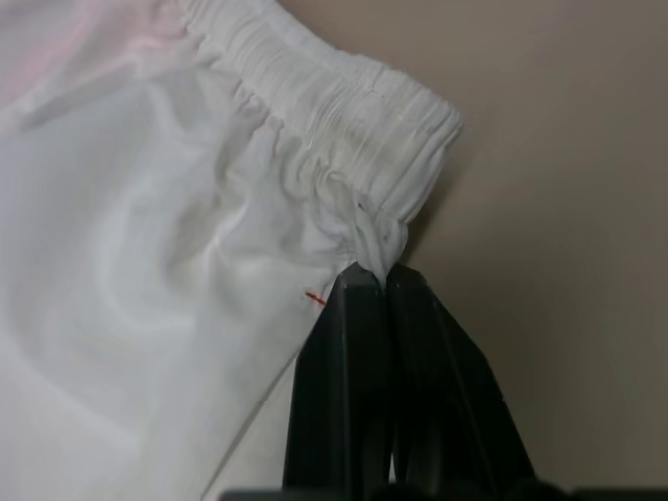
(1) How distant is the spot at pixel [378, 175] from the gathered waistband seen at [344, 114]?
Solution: Around 2.0cm.
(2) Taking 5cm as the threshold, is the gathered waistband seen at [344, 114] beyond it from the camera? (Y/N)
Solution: Y.
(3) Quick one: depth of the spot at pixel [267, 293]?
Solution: Somewhere near 9.8cm.
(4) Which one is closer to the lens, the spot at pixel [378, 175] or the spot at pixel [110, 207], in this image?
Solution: I'd say the spot at pixel [378, 175].
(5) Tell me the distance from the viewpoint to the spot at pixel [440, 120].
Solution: 9.0cm, roughly.
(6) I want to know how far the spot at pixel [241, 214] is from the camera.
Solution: The depth is 10.4cm.
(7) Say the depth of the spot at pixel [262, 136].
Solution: Its depth is about 10.8cm.
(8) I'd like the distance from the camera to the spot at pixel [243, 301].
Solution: 9.9cm, roughly.
